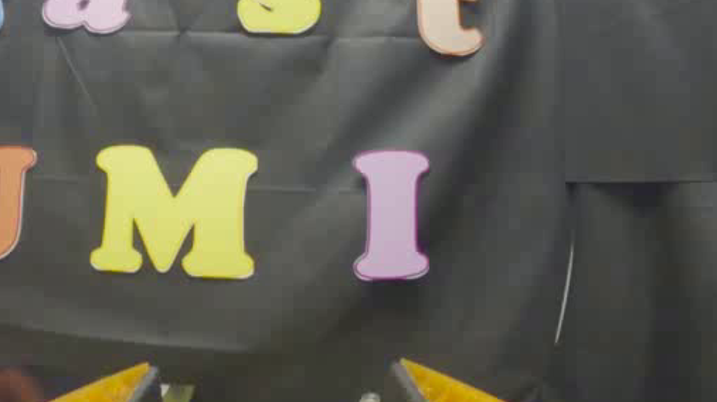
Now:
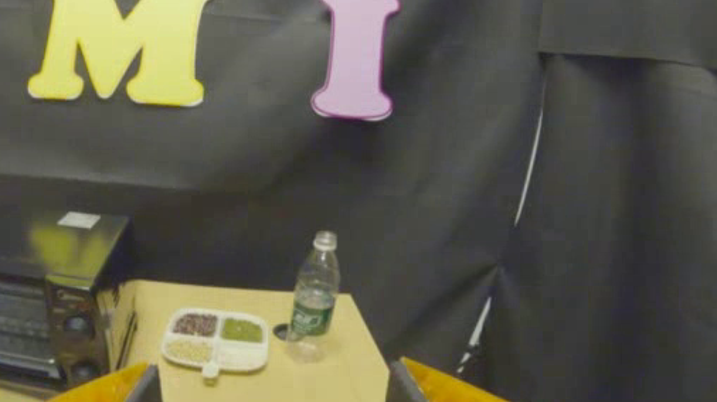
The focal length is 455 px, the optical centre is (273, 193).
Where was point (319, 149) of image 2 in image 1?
[364, 306]
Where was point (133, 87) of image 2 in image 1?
[188, 262]
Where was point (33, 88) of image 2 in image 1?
[95, 260]
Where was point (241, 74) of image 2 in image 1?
[287, 246]
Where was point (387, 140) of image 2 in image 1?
[428, 288]
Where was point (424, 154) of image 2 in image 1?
[463, 297]
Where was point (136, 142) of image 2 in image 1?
[195, 309]
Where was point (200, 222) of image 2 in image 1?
[260, 376]
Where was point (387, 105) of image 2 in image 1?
[424, 263]
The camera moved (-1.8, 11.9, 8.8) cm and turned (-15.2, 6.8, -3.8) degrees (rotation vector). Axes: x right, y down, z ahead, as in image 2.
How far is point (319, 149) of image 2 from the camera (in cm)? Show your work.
Match in image 1: (364, 306)
Lens distortion: too large to triangulate
Depth by eye ≈ 85.9 cm
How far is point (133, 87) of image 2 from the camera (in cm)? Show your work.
Match in image 1: (188, 262)
Lens distortion: too large to triangulate
Depth by eye ≈ 80.5 cm
